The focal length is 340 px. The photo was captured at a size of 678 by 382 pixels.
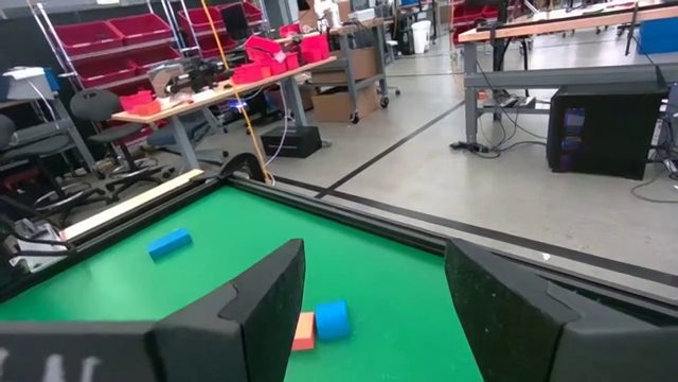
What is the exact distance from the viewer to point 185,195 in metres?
0.650

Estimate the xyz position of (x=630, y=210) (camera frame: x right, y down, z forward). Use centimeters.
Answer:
(143.2, 8.4, 166.9)

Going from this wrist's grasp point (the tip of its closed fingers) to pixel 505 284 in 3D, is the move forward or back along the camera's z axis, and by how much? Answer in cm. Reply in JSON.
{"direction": "back", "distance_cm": 3.8}

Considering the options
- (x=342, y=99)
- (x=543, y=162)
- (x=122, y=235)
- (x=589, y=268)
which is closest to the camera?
(x=122, y=235)

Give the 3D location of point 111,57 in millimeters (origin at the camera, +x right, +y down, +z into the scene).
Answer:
(-2452, -1450, 3618)

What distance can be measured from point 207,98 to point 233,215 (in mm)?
2047

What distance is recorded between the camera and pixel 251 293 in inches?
2.67

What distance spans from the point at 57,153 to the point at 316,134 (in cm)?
263.9

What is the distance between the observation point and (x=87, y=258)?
1.755 feet

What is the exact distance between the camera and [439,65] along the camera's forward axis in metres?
5.327

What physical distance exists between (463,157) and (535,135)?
24.13 inches

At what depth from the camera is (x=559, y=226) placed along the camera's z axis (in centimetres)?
166.8

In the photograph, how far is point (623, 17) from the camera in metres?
1.626

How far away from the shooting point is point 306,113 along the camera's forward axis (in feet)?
13.852

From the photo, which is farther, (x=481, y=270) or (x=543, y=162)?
(x=543, y=162)

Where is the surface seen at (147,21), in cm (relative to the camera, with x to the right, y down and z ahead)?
(-214.0, -190.1, 374.9)

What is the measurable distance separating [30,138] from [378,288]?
13.547ft

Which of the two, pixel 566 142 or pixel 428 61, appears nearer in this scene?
pixel 566 142

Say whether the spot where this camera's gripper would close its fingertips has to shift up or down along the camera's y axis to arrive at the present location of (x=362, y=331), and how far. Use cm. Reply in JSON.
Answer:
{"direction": "down", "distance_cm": 11.0}

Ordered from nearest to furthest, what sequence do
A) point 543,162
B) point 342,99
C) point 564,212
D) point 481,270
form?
point 481,270 → point 564,212 → point 543,162 → point 342,99

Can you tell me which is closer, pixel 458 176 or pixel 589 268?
pixel 589 268

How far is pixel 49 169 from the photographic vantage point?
11.216 feet

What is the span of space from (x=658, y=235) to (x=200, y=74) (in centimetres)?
286.8

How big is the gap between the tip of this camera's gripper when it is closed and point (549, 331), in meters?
0.057

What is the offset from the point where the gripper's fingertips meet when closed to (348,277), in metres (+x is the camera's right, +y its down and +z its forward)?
(-0.002, 0.077, 0.279)

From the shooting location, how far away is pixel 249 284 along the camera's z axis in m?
0.072

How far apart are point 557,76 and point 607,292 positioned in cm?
221.0
